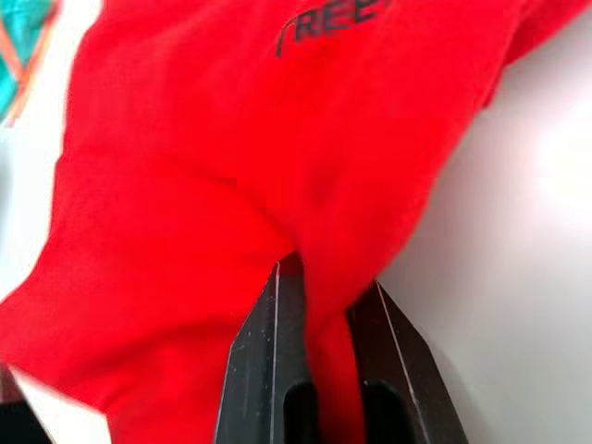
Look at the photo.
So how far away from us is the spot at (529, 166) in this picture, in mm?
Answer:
76 mm
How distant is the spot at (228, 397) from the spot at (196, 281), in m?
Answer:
0.057 m
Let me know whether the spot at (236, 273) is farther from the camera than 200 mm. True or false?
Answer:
false
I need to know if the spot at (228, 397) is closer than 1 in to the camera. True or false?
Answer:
false
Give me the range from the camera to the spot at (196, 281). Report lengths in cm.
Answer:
11.0 cm
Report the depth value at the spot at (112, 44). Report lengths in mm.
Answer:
182 mm
